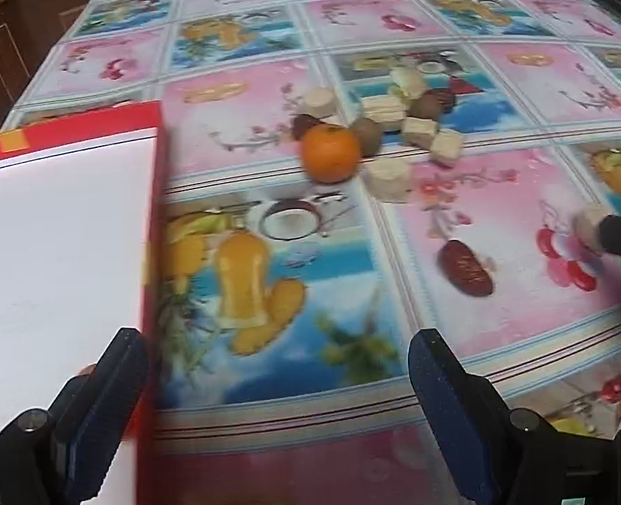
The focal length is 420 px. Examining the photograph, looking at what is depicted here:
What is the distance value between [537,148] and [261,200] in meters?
0.189

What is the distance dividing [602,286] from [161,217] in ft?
0.825

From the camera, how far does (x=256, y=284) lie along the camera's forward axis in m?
0.206

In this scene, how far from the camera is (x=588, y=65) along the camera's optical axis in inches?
12.91

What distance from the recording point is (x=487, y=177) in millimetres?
241

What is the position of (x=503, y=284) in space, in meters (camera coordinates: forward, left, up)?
(0.196, -0.096, -0.017)

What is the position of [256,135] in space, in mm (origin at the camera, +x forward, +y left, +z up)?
(278, 36, 79)

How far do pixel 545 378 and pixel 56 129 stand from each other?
33.3cm

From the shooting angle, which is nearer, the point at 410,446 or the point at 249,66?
the point at 410,446

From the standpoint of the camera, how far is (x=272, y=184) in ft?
0.814

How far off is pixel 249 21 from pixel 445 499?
0.447 m

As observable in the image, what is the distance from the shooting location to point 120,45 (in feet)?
1.309

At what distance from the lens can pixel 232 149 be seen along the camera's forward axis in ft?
0.887

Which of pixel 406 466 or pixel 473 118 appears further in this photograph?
pixel 473 118

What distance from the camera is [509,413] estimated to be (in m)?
0.078

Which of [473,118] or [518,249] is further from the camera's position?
[473,118]

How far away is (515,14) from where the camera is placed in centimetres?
40.2

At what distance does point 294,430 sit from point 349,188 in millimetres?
137

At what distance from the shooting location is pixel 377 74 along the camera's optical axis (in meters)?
0.316

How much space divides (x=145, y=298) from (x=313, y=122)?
0.153m

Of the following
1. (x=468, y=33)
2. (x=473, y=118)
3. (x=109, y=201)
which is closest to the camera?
(x=109, y=201)

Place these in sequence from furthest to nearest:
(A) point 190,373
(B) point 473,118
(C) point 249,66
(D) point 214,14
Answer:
(D) point 214,14 > (C) point 249,66 > (B) point 473,118 > (A) point 190,373

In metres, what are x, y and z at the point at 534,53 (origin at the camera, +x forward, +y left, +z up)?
(0.338, -0.221, 0.187)
